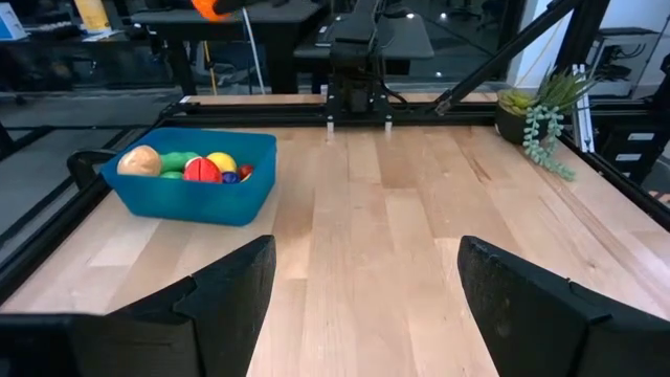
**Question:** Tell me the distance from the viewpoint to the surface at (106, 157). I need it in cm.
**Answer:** Around 48.7 centimeters.

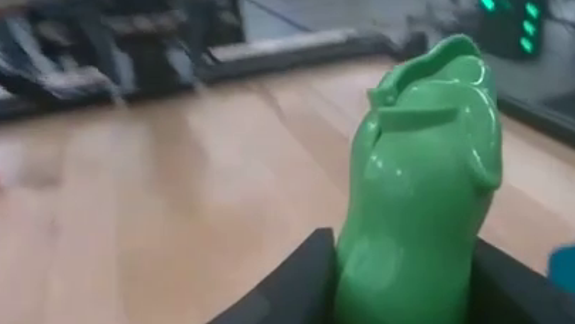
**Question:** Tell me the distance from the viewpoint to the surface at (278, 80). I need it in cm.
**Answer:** Around 71.5 centimeters.

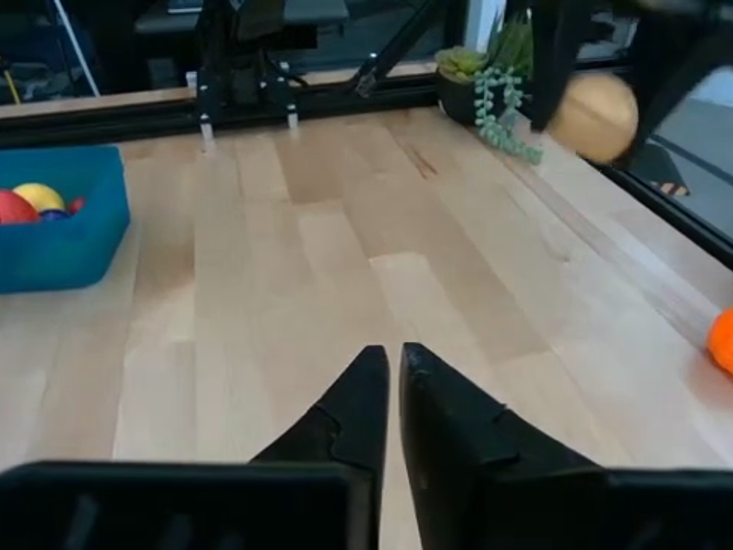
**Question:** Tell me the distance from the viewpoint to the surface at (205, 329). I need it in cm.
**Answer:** Around 34.7 centimeters.

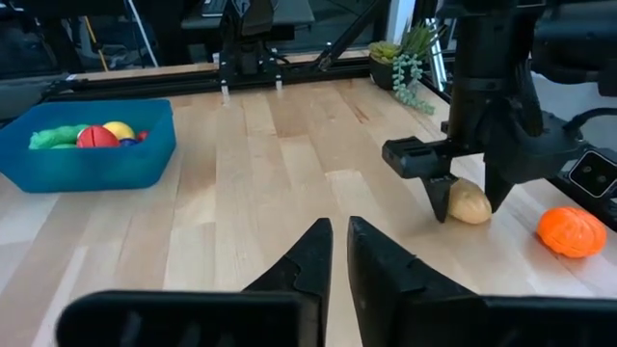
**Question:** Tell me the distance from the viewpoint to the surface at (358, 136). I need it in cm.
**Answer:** Around 48.4 centimeters.

